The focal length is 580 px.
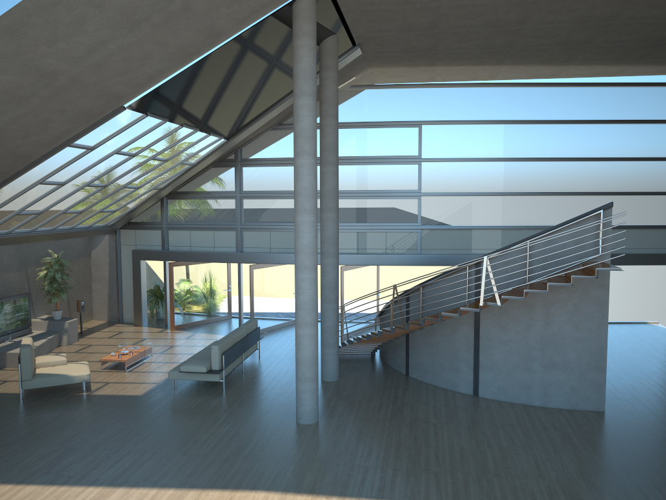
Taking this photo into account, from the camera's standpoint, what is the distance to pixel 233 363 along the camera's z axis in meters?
12.0

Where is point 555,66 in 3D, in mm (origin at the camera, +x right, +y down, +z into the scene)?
(5705, -4719, 14815)

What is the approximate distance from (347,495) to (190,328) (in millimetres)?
10605

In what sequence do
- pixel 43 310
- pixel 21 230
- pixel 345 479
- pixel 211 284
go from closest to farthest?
pixel 345 479 → pixel 21 230 → pixel 43 310 → pixel 211 284

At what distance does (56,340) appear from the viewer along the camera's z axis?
14605 millimetres

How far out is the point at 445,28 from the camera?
11613 mm

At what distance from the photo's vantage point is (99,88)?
8564 millimetres

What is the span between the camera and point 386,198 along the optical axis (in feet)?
50.3

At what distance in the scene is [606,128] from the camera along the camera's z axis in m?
15.1

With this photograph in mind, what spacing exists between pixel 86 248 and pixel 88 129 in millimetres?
8948

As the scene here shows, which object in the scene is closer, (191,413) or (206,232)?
(191,413)

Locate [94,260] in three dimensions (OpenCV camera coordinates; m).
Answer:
(-7.39, 0.33, 17.89)

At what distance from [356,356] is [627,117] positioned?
30.9ft

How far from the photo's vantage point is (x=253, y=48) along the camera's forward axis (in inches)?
391

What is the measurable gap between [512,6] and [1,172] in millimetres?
9296

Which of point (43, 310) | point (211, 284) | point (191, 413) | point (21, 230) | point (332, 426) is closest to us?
point (332, 426)

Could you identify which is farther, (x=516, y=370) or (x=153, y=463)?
(x=516, y=370)

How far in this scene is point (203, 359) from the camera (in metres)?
12.2

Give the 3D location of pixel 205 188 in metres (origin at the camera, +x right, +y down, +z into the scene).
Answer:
(-3.61, -1.74, 16.38)

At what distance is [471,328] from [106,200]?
9.20 meters

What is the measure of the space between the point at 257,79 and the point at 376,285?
7604 millimetres

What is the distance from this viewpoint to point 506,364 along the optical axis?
34.5 ft
